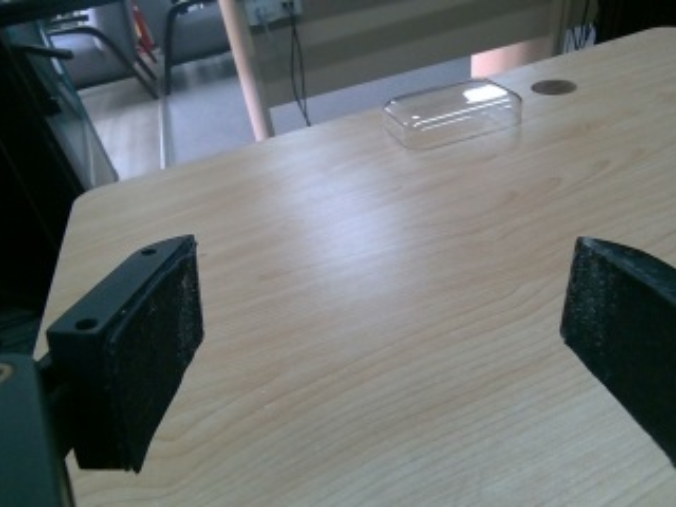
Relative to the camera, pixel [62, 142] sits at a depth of 49 inches.
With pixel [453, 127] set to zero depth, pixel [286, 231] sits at -3 inches.
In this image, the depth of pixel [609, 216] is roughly 13 inches.
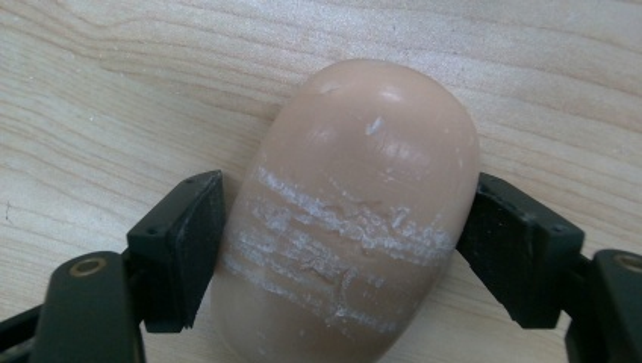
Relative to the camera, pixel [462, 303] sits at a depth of 4 inches.
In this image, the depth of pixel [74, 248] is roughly 4 inches.
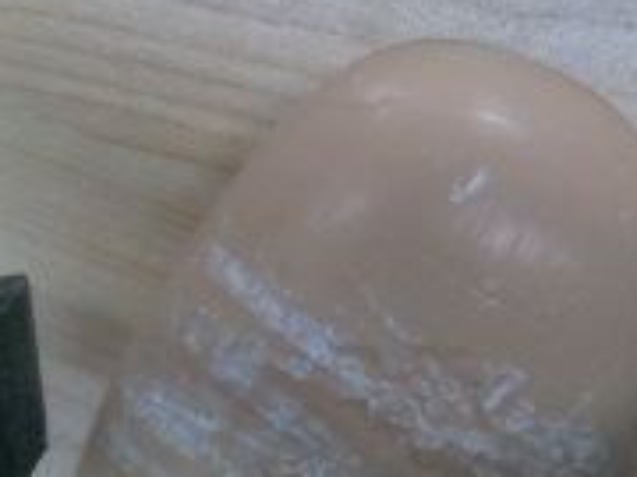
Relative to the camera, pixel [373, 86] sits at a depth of 3 inches.
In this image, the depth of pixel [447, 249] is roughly 3 inches.
